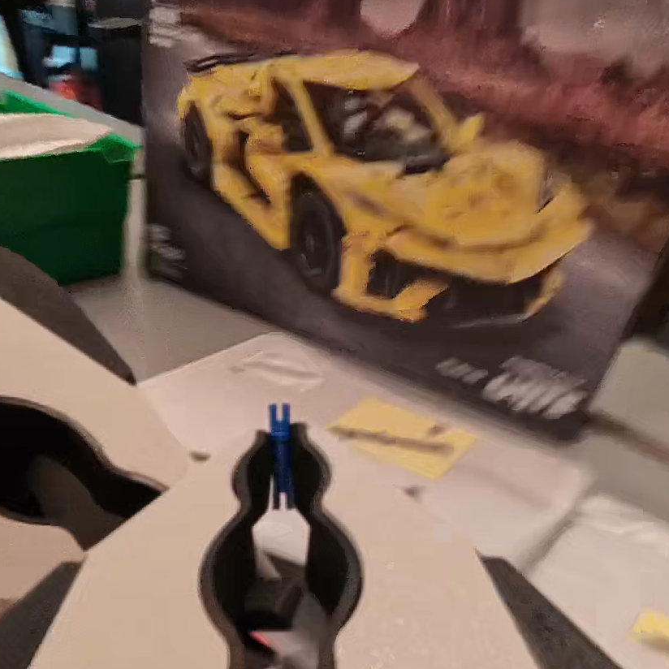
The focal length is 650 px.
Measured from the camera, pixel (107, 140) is 56.2 cm away.
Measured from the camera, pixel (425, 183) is 45.2 cm away.
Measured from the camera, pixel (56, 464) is 14.8 cm away.
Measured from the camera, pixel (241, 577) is 9.7 cm away.
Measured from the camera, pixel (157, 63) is 52.6 cm away.
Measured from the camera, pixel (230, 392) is 43.8 cm away.
